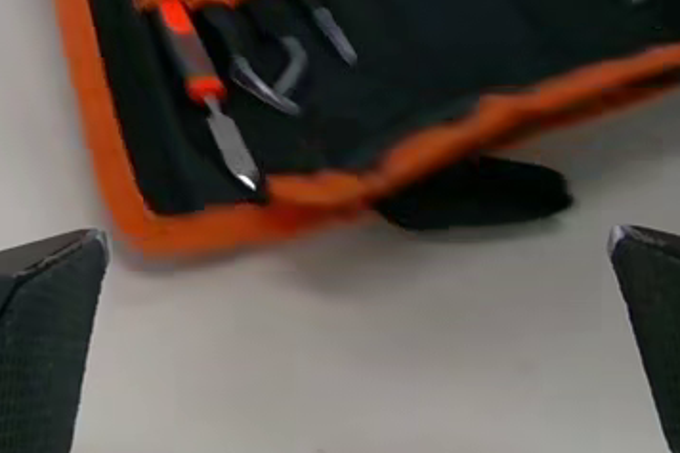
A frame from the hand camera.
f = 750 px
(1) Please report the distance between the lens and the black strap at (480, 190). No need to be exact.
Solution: Approx. 18 cm.
